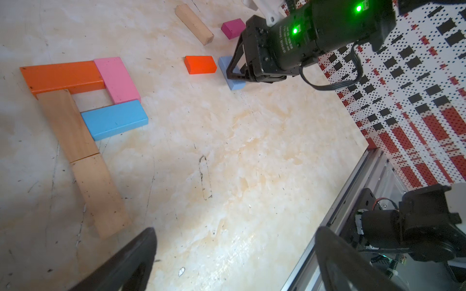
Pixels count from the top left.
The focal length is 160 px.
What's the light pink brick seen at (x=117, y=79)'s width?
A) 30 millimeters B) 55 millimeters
A
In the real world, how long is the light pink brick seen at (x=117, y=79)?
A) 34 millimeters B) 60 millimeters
B
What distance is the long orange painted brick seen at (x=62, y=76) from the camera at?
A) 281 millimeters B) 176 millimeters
B
